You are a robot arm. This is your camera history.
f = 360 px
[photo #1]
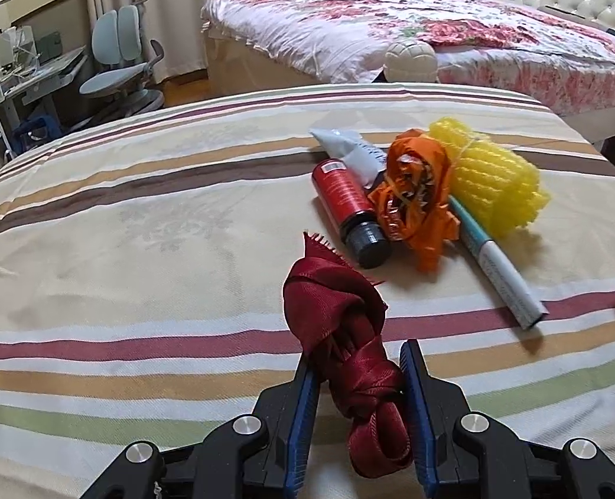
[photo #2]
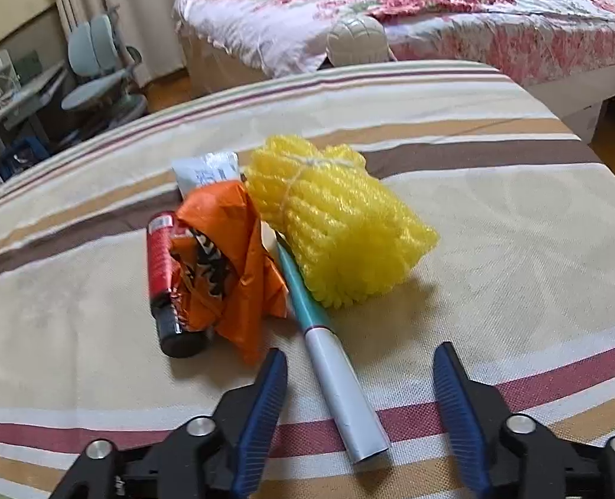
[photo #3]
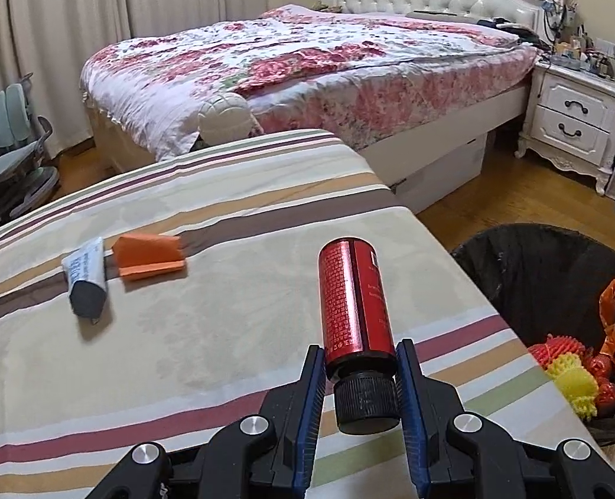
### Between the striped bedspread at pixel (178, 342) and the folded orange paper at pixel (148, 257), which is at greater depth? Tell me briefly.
Probably the folded orange paper.

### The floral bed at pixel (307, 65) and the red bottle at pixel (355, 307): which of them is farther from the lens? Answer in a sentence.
The floral bed is deeper.

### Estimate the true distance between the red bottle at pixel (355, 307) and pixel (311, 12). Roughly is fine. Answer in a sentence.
It's about 2579 millimetres.

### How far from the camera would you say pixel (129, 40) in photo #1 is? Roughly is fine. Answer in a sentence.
I'd say 1809 millimetres.

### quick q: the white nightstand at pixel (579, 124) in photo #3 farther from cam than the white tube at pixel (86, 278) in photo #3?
yes

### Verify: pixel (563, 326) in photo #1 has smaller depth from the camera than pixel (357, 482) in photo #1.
no

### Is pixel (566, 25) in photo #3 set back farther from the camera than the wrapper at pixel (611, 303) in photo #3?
yes

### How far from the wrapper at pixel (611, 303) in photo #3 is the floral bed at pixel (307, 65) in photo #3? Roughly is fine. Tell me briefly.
About 728 millimetres apart.

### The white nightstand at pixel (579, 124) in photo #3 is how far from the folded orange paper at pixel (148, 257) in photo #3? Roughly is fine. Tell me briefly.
About 1849 millimetres, straight-line.

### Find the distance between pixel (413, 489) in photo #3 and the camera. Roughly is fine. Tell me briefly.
Estimated at 122 millimetres.

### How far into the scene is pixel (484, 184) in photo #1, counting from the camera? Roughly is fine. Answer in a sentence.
The camera is 162 millimetres from pixel (484, 184) in photo #1.

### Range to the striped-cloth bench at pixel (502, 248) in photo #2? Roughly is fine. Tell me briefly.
Roughly 148 millimetres.

